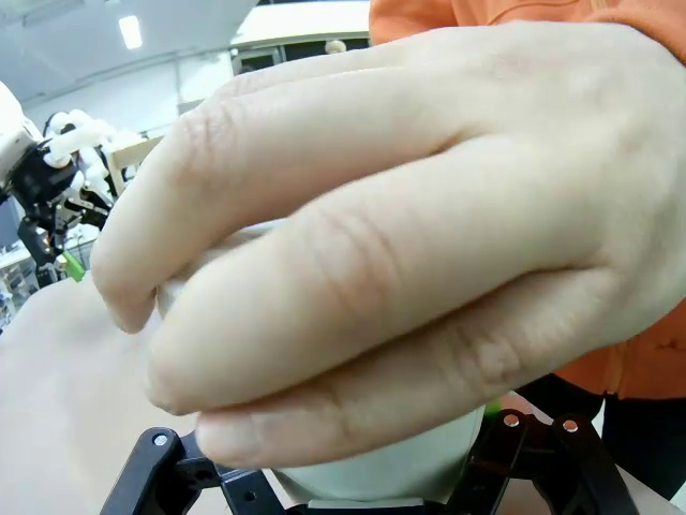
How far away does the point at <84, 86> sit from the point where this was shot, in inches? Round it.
183 in.
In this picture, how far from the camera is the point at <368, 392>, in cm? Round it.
6 cm.
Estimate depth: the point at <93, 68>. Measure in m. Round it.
4.25 m.
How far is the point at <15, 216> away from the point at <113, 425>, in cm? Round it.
679 cm.
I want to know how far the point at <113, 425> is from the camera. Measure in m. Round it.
0.28 m.
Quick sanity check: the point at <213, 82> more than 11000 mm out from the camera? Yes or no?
No.
